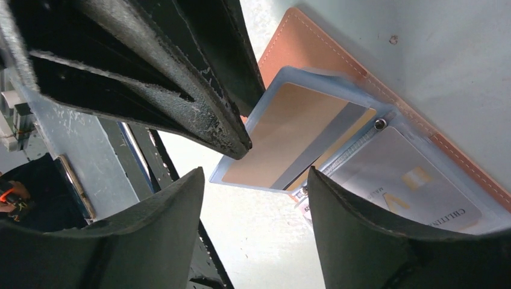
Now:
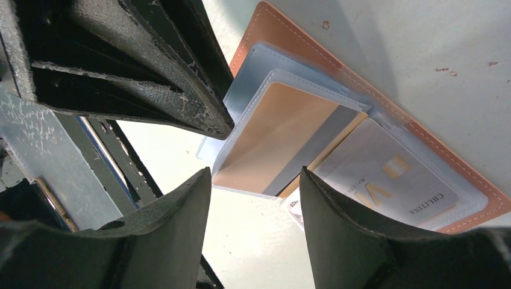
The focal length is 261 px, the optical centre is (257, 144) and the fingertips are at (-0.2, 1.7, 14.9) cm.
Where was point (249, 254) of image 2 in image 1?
[266, 259]
